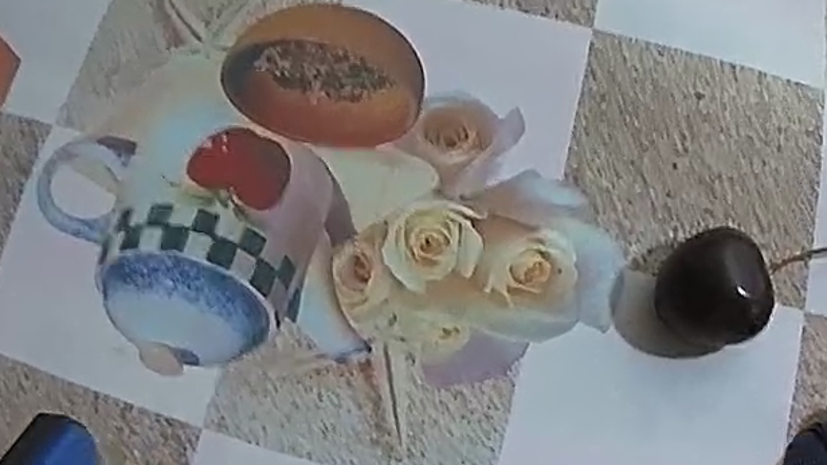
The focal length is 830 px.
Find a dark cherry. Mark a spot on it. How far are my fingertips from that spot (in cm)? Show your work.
Where the fingertips would meet: at (431, 394), depth ≈ 13.1 cm
Dark cherry: at (713, 297), depth ≈ 17.3 cm
Forward = object depth - fingertip depth = 17.3 - 13.1 = 4.2 cm
Right of the fingertips ≈ 6.2 cm
Down from the fingertips ≈ -0.9 cm
Total distance = √(forward² + right² + down²) = √(4.2² + 6.2² + (-0.9)²) = 7.5 cm
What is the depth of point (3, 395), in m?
0.179
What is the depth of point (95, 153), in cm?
20.4
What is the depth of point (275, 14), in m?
0.219
